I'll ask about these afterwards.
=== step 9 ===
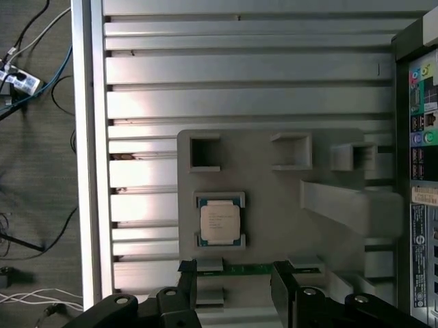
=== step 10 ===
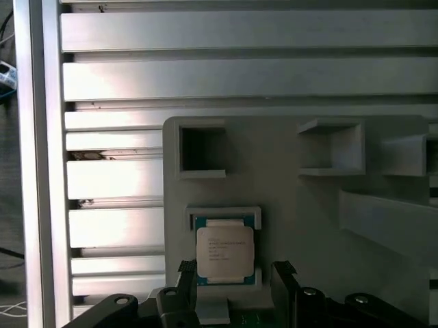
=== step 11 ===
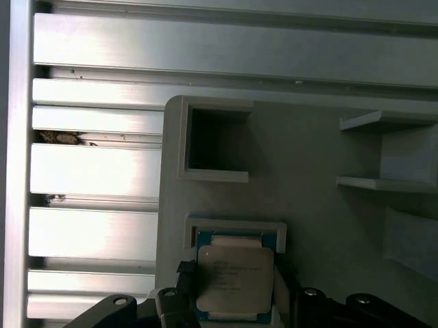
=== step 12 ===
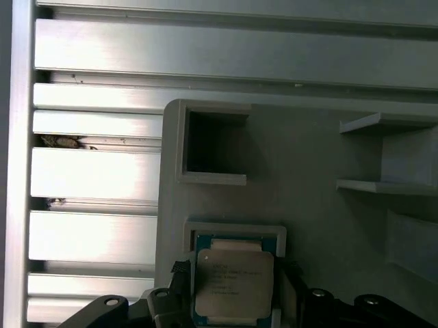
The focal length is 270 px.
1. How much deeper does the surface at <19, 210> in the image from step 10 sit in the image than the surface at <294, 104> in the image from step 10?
80.3 centimeters
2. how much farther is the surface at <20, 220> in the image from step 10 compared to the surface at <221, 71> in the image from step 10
80.9 centimeters
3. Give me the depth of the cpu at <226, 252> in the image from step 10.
20.1 centimeters
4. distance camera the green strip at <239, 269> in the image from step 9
30.3 centimeters
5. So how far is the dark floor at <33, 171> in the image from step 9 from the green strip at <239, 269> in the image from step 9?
113.7 centimeters
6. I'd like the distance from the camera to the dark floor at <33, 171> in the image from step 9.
111.3 centimeters
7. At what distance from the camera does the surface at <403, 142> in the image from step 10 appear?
19.7 centimeters
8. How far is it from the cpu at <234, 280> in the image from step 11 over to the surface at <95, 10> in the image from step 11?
18.0 centimeters
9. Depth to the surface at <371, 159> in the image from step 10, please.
21.9 centimeters
